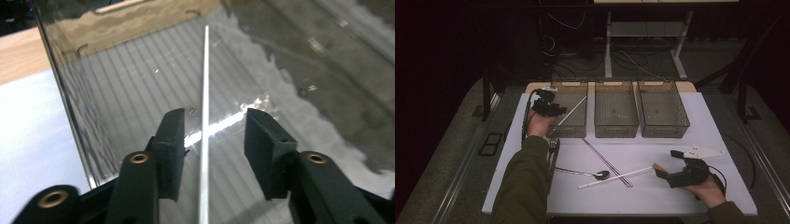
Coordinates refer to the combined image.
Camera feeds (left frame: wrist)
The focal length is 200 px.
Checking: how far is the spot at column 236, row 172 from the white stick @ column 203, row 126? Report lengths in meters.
~0.048 m
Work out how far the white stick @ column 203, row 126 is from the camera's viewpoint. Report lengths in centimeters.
~18.2 cm
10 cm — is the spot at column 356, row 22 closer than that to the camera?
nope
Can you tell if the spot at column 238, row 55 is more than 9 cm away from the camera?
yep
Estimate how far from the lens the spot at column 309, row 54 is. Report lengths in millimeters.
~178 mm
